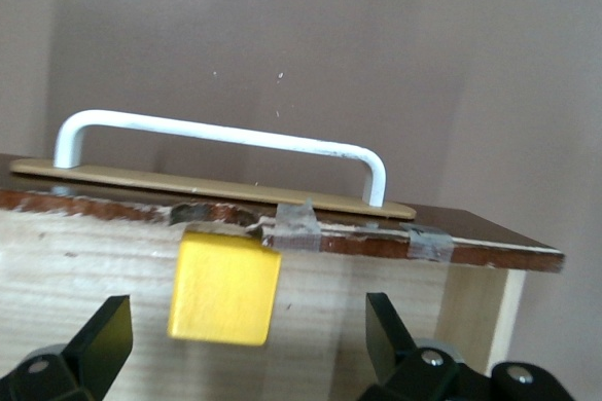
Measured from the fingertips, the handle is 0.113 m away.
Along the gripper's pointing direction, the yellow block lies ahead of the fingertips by 0.021 m.
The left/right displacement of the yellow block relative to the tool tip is 0.012 m left.
